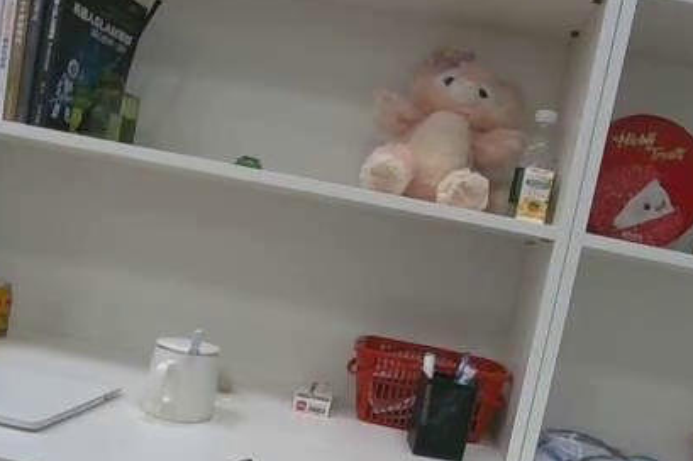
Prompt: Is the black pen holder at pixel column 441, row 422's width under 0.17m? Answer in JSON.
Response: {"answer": true}

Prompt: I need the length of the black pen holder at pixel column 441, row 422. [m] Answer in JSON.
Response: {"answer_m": 0.114}

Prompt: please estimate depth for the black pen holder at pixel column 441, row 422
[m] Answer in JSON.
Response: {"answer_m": 0.920}

